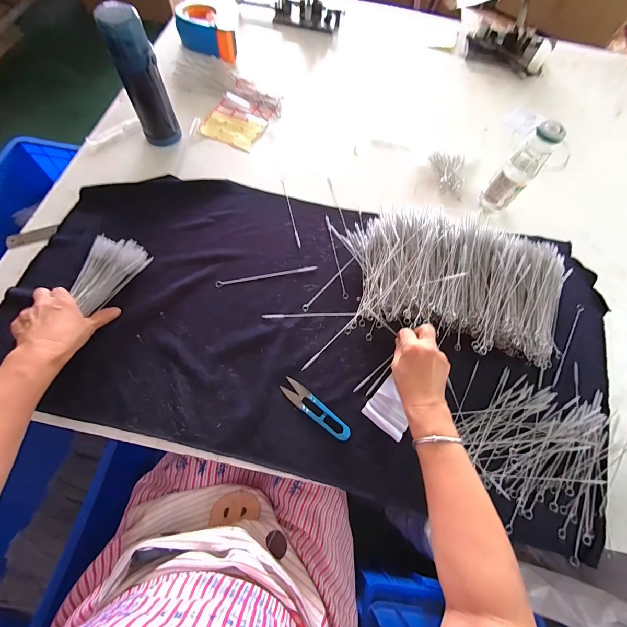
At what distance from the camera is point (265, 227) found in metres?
0.556

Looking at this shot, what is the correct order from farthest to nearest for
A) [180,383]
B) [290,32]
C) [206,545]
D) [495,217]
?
[290,32]
[495,217]
[180,383]
[206,545]

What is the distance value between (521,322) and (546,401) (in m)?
0.124

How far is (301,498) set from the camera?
457 millimetres

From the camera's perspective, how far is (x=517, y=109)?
2.405 feet

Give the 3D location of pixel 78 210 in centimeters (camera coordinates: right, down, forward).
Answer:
(-39.9, -17.4, 52.7)

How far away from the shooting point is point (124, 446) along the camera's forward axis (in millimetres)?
573

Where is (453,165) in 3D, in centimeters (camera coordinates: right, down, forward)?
(28.6, -30.3, 63.6)

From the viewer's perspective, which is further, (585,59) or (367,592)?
(585,59)

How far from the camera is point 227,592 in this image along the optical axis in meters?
0.320

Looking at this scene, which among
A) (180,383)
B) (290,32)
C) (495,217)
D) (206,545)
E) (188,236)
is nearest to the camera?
(206,545)

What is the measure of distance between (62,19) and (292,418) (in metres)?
1.956

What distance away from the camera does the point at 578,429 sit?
0.458 metres

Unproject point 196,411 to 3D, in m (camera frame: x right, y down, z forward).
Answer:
(-0.164, 0.138, 0.438)

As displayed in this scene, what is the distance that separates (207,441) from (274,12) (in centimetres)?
97.7

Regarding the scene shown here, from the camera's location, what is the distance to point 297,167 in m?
0.612

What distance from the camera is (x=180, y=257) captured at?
0.514 m

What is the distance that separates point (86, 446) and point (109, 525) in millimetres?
292

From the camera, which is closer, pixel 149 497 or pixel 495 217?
pixel 149 497

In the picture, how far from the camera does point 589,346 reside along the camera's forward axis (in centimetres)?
51.8

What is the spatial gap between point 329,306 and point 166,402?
28.1 cm

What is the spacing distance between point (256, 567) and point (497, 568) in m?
0.257
